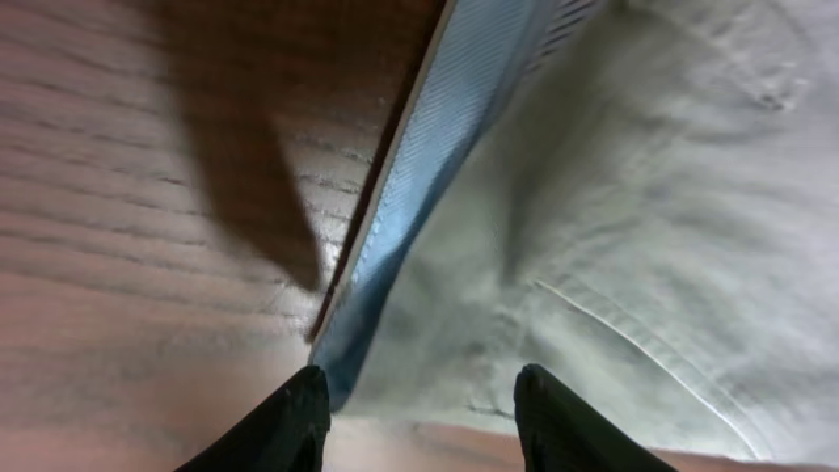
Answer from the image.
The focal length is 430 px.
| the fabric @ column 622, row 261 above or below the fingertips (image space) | above |
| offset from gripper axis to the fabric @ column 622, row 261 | 5.8 cm right, 1.2 cm up |
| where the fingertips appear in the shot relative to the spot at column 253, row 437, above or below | above |
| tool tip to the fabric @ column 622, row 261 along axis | 3.5 cm |
